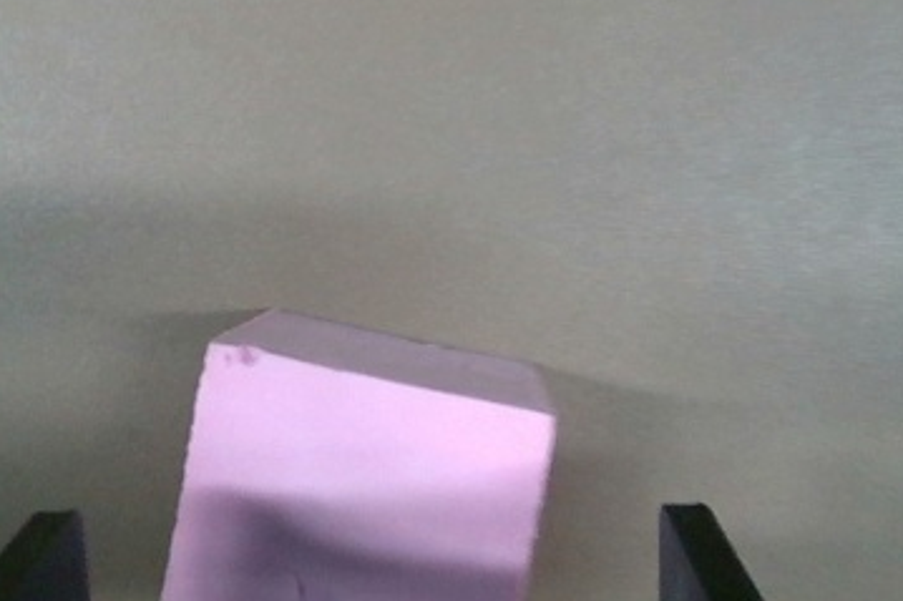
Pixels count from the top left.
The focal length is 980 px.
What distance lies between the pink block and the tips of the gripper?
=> 10 millimetres
